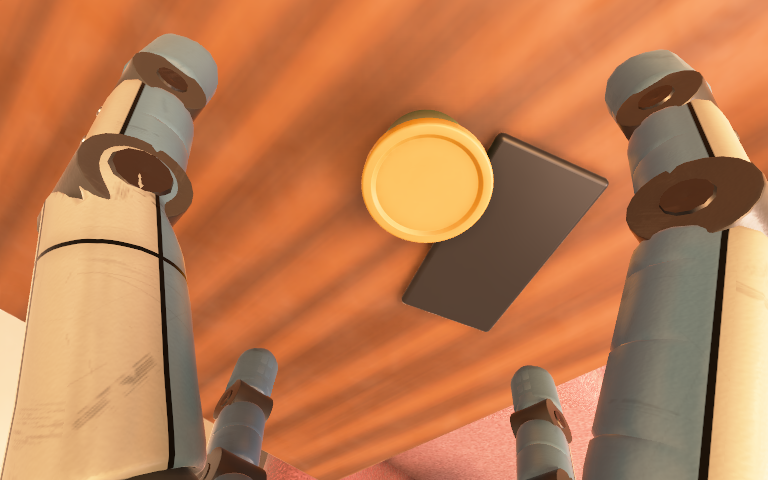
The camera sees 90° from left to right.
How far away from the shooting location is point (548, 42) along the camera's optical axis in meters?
0.192

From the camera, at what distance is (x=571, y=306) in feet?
0.936

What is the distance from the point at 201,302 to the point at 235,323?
0.105ft

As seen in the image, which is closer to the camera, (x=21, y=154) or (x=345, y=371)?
(x=21, y=154)

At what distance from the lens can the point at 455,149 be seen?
177 mm

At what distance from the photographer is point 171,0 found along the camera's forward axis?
0.631 feet

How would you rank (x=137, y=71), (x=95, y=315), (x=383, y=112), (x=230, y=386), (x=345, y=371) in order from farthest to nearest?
1. (x=345, y=371)
2. (x=383, y=112)
3. (x=230, y=386)
4. (x=137, y=71)
5. (x=95, y=315)

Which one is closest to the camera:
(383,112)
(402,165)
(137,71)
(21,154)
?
(137,71)

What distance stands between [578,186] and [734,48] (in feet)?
0.306

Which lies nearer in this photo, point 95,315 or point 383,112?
point 95,315

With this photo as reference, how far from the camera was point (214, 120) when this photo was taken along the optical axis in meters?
0.225

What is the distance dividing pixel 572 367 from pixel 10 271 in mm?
460

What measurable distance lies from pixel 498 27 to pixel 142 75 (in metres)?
0.170

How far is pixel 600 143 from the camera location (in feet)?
0.715

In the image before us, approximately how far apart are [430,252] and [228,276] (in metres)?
0.154

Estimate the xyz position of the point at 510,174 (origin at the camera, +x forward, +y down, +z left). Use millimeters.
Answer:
(223, -38, -74)

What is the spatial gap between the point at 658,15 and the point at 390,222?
162mm

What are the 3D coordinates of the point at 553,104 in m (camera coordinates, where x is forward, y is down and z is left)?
(0.208, -0.074, -0.092)

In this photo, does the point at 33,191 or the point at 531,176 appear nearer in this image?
the point at 531,176

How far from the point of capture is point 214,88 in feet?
0.343

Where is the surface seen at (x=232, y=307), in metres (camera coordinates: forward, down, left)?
(0.308, 0.054, 0.122)

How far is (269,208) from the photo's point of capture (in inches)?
10.05

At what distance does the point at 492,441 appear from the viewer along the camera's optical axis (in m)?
1.009
